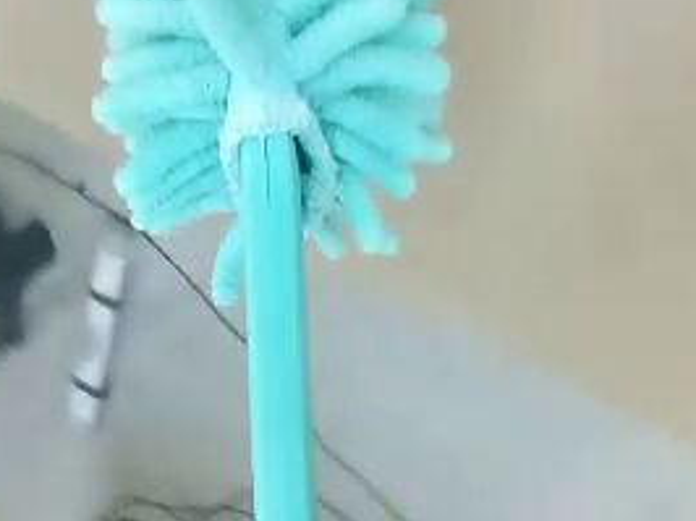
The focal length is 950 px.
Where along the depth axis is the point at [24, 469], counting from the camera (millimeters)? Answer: approx. 2070 millimeters
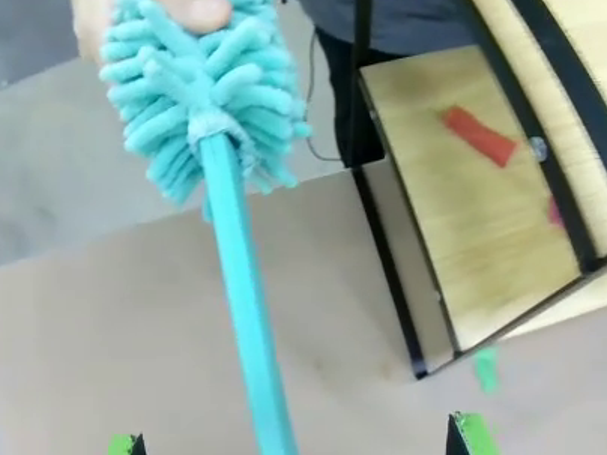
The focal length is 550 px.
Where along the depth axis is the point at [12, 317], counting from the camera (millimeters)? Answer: approx. 484 millimeters
